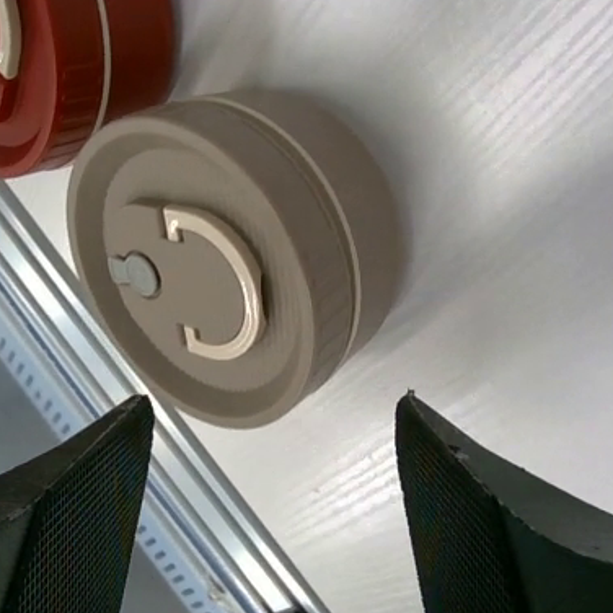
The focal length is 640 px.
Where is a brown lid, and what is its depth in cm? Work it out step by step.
Position in the image: (229, 266)
Endpoints: (151, 112), (328, 377)
Apparent span = √((328 - 151)² + (377 - 112)²) = 319 px
Real span ≈ 9.9 cm
Depth = focal length × real span / apparent span = 640 × 9.9 / 319 = 19.9 cm
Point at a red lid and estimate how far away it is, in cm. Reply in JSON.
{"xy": [30, 28], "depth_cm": 22.3}
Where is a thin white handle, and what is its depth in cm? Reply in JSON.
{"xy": [4, 57], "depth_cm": 23.1}
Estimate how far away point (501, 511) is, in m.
0.085
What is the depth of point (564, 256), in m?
0.200
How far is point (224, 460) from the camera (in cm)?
35.9
